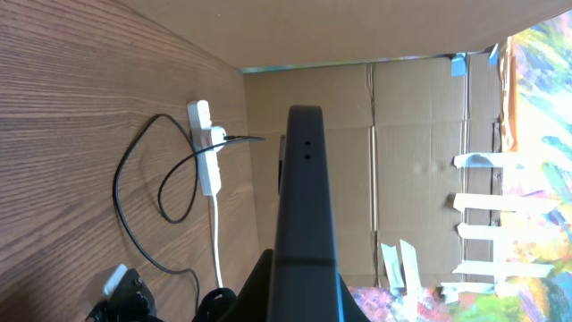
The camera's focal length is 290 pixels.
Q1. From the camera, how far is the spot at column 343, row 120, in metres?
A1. About 1.004 m.

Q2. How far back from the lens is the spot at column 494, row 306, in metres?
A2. Roughly 1.043 m.

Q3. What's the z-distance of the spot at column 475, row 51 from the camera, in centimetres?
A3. 90.8 cm from the camera.

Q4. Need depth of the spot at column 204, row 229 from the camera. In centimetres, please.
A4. Roughly 63.2 cm from the viewpoint.

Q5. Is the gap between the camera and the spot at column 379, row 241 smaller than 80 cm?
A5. No.

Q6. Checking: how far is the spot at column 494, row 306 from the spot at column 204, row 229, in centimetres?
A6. My estimate is 108.9 cm.

